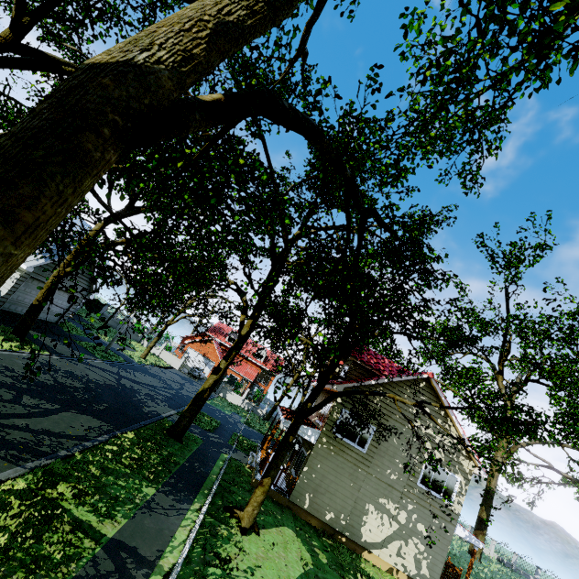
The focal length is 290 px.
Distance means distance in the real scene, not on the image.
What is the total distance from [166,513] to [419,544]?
12.9m

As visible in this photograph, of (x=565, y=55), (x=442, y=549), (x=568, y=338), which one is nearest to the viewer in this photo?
(x=565, y=55)

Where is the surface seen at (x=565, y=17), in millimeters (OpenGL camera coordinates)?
(4211, 4139, -4457)

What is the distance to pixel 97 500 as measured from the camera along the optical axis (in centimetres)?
787

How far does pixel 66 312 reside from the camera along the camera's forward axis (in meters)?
22.4

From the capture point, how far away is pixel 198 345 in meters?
47.5

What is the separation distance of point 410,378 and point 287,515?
9.24 meters

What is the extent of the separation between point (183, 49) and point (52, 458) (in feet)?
36.3

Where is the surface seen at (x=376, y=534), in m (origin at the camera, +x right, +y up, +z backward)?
(4.25, -12.04, -14.43)

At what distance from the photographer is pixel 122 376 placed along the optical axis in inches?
818

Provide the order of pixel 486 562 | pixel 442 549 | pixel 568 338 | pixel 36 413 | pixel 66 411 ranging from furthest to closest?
pixel 486 562, pixel 568 338, pixel 442 549, pixel 66 411, pixel 36 413

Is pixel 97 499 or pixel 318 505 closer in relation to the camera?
pixel 97 499

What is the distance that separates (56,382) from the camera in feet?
44.7

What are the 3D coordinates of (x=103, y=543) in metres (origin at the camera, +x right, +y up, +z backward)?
(-4.21, -5.77, -6.66)

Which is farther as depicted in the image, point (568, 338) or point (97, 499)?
point (568, 338)

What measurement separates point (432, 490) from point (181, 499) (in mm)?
12650

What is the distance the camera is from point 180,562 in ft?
19.5

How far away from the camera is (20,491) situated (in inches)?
270

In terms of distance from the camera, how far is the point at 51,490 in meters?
7.37

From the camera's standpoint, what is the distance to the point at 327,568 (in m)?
11.2

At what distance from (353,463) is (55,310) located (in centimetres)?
2265

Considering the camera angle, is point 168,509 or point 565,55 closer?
point 565,55

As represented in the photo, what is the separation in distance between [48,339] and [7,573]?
57.4 ft
